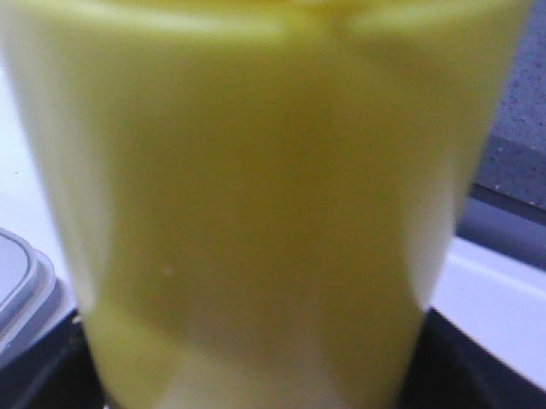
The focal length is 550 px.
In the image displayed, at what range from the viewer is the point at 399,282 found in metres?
0.088

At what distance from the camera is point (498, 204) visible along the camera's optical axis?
0.381 metres

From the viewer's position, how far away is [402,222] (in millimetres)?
83

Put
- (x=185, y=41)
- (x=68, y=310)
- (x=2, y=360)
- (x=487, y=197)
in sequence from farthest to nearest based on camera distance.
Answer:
(x=487, y=197) → (x=68, y=310) → (x=2, y=360) → (x=185, y=41)

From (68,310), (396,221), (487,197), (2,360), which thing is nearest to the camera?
(396,221)

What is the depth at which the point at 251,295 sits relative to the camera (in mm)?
69

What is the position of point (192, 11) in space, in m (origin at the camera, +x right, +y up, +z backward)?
(-0.009, 0.023, -0.063)

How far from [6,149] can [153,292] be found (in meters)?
0.355

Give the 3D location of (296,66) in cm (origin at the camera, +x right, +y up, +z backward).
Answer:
(0.3, 1.6, -6.2)

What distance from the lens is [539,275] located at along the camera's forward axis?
39.1 centimetres

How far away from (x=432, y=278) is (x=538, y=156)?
25.6 centimetres

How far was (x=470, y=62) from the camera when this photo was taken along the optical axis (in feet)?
0.294

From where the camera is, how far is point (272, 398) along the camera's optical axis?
7.9cm

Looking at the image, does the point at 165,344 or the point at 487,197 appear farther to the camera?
the point at 487,197

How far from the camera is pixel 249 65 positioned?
6.0 cm

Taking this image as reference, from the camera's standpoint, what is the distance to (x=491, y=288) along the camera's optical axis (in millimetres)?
376

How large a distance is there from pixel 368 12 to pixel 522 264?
36.3 centimetres

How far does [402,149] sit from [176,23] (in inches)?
1.39

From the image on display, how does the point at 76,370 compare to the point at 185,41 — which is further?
the point at 76,370

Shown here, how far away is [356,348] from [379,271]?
12 mm

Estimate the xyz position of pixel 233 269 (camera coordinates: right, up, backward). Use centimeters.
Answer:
(-0.5, -0.8, -6.7)
